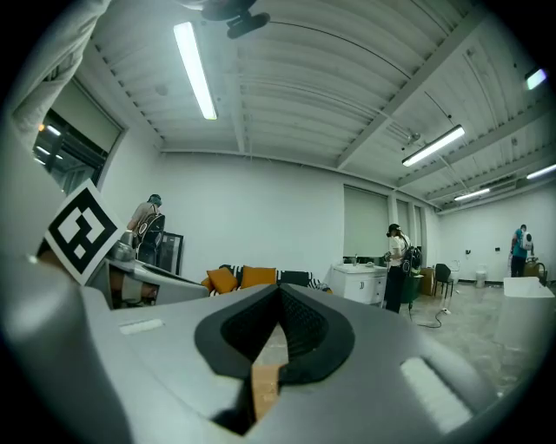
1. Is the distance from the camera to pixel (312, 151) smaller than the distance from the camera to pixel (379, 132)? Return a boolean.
False
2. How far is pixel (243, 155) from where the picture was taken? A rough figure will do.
243 cm.
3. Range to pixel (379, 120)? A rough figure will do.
124 cm.
